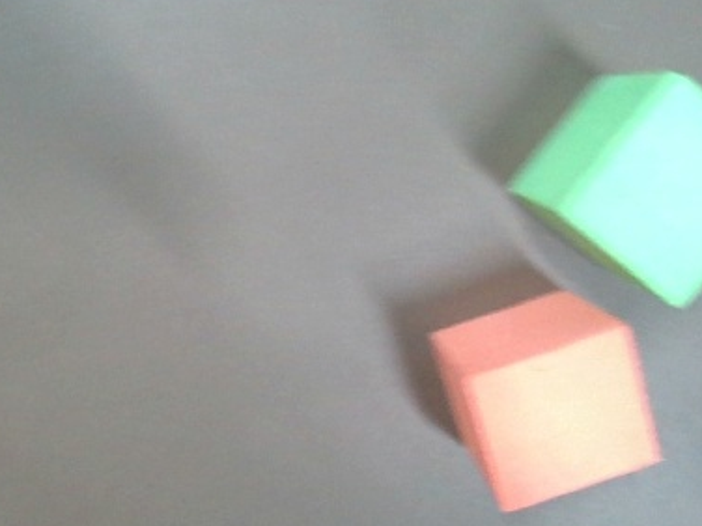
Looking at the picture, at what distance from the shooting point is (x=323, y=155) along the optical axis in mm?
308

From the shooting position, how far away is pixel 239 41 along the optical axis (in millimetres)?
295

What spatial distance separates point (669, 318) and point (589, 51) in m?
0.12

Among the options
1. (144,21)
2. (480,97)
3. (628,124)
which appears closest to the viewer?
(628,124)

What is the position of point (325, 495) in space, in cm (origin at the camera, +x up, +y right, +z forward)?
(-10.9, -1.2, 33.4)

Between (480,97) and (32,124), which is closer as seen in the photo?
(32,124)

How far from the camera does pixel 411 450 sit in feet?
1.10

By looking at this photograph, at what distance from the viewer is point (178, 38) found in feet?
0.96

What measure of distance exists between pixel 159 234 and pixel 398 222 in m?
0.10

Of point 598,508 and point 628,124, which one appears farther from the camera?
point 598,508

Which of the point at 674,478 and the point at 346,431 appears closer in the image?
the point at 346,431

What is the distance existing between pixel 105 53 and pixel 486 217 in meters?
0.17

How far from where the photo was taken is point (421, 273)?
32.2 cm

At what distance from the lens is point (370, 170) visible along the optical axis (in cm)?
31.1

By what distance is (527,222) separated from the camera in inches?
12.77

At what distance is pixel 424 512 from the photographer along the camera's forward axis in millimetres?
342

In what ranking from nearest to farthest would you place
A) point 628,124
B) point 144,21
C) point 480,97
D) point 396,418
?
point 628,124 < point 144,21 < point 480,97 < point 396,418

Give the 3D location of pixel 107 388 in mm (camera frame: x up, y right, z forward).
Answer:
(-56, -109, 313)

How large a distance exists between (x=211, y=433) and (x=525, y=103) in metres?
0.20

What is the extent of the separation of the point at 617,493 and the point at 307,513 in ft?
0.49

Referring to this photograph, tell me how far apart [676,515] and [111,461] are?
273 mm

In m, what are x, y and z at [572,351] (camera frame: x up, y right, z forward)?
(-0.033, 0.081, 0.273)

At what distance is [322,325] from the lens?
0.32 meters
